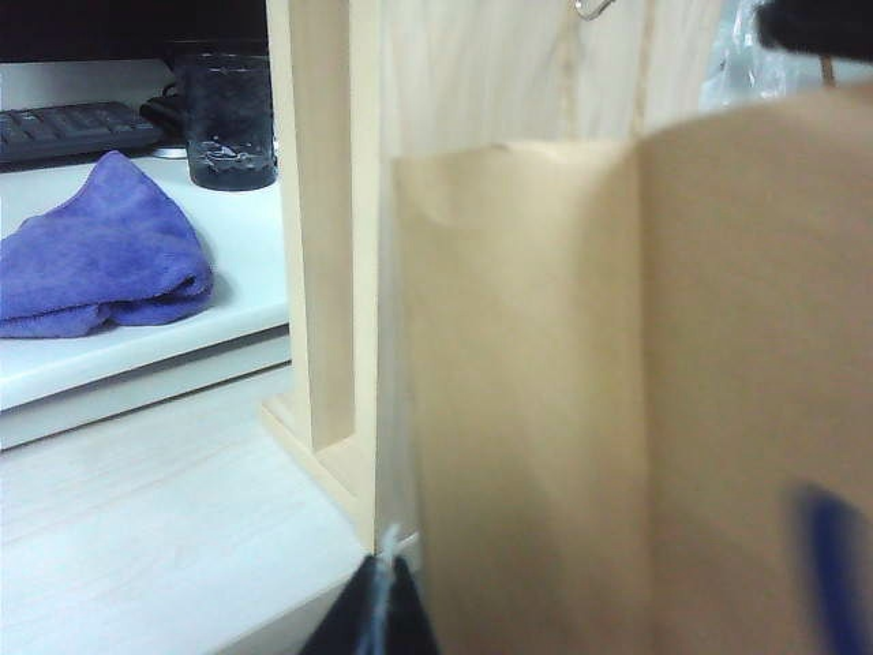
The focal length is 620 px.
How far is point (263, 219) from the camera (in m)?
0.483
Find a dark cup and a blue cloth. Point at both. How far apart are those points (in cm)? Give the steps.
Dark cup: at (225, 88), depth ≈ 49.4 cm
Blue cloth: at (116, 258), depth ≈ 33.1 cm
Offset across the image ≈ 15.4 cm
Depth offset = 49.4 − 33.1 = 16.3 cm
Distance = √(offset across the image² + depth offset²) = √(15.4² + 16.3²) = 22.4 cm
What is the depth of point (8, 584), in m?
0.264
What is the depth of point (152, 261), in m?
0.334
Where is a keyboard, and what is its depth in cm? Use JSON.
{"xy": [47, 133], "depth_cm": 52.9}
